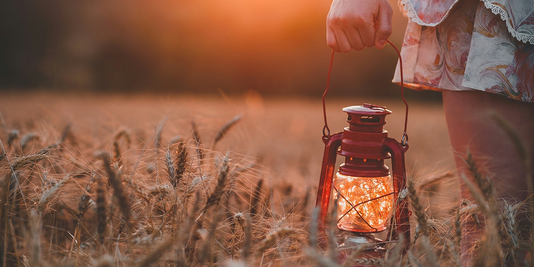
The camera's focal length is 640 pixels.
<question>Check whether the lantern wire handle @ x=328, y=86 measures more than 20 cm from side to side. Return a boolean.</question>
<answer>false</answer>
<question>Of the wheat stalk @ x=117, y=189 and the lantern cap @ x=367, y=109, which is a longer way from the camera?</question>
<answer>the lantern cap</answer>
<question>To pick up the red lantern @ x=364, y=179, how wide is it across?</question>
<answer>12.5 cm</answer>
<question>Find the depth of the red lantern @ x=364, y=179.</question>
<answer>96.1 cm</answer>
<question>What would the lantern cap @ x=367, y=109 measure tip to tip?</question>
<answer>6.8 cm</answer>
